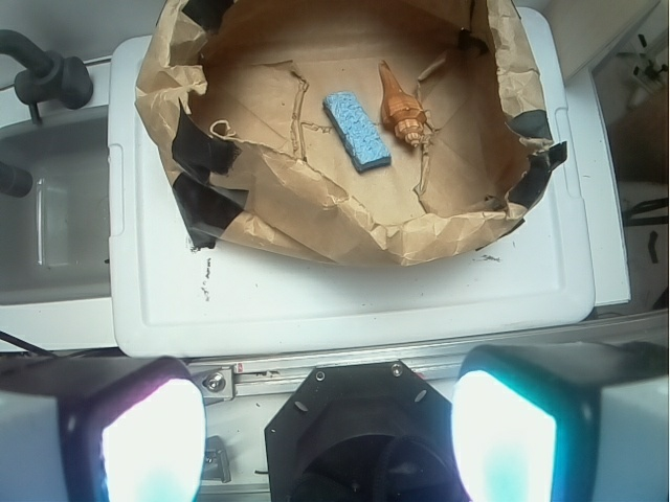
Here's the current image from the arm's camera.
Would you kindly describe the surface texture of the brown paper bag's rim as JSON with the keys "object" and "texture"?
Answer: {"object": "brown paper bag rim", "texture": "crumpled and wrinkled"}
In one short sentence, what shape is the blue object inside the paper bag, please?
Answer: It is a long rectangular block.
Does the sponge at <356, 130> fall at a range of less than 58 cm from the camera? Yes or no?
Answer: yes
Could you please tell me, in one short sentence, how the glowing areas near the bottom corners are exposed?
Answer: They are overexposed, with bright centres washed out to nearly white.
